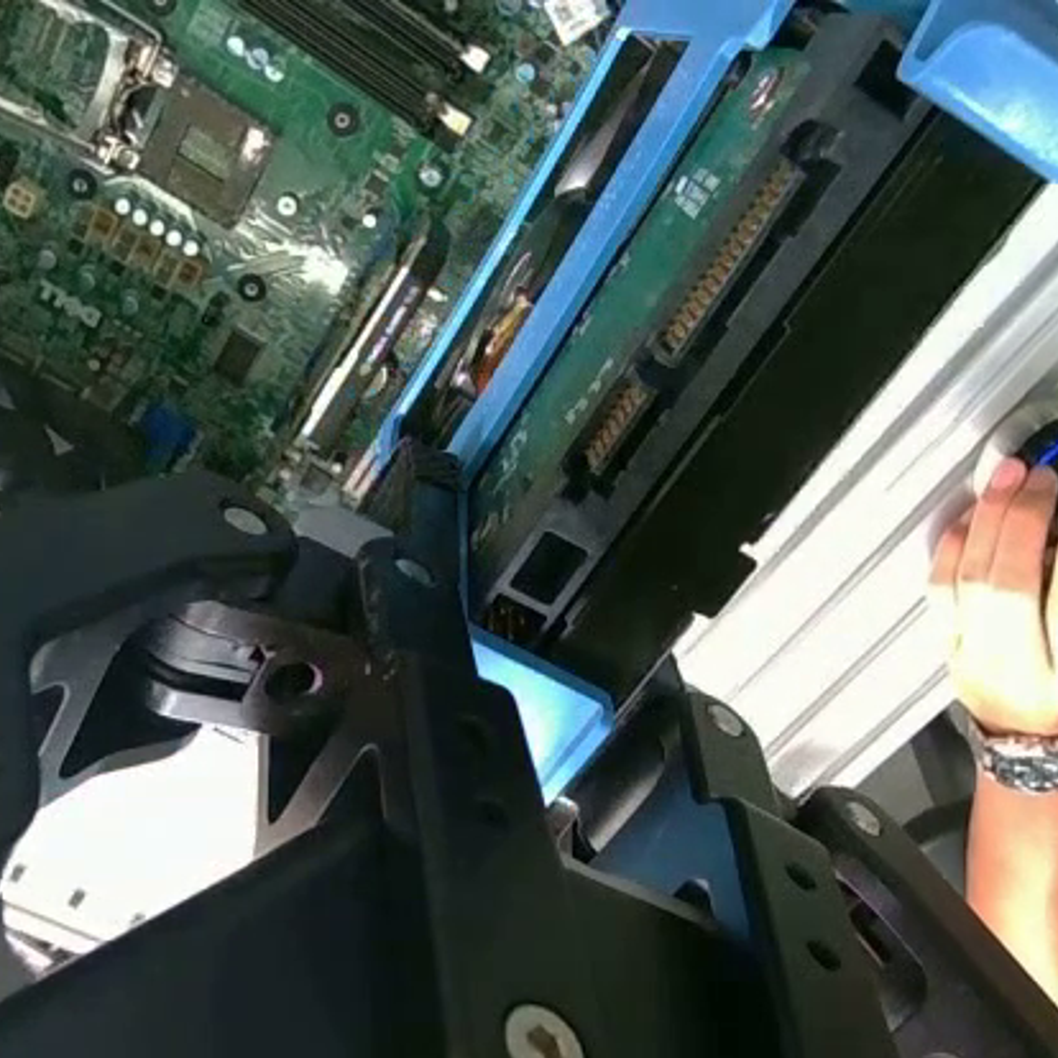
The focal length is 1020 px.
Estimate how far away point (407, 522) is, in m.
0.135
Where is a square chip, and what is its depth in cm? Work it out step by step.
Position in the image: (210, 146)
Endpoints: (156, 126), (258, 178)
Size in pixels = sqrt((258 - 156)**2 + (178 - 126)**2) = 114 px
True size ~ 4.1 cm
Depth = focal length * true size / size in pixels = 1020 * 4.1 / 114 = 36.7 cm
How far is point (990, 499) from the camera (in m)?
0.435
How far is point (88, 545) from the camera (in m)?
0.093
